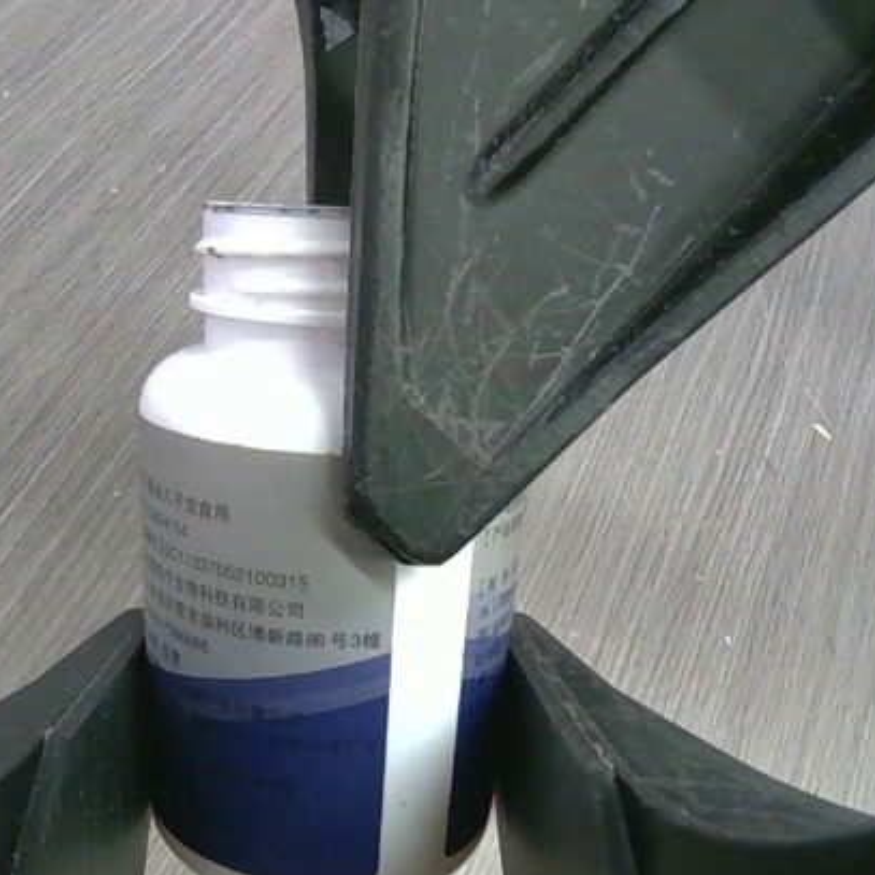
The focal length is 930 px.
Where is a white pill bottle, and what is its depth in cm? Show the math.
Location: (327, 650)
Edge pixels: (145, 557), (514, 557)
Size in pixels = 514 - 145 = 369 px
Real size ~ 4.6 cm
Distance from the camera = focal length * real size / size in pixels = 930 * 4.6 / 369 = 11.6 cm
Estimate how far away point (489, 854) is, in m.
0.273
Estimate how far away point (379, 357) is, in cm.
8.9
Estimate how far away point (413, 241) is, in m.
0.087
